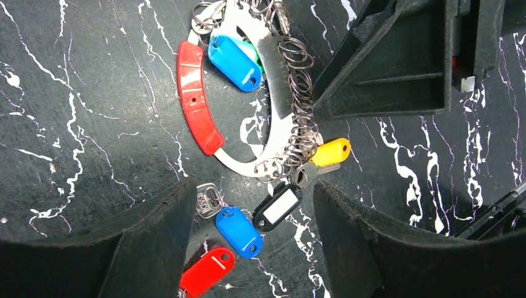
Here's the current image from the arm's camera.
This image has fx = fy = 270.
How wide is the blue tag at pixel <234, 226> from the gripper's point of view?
Around 22mm, I'd say.

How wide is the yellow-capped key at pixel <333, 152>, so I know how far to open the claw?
I'd estimate 20mm.

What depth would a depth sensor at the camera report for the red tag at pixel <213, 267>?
Maybe 193mm.

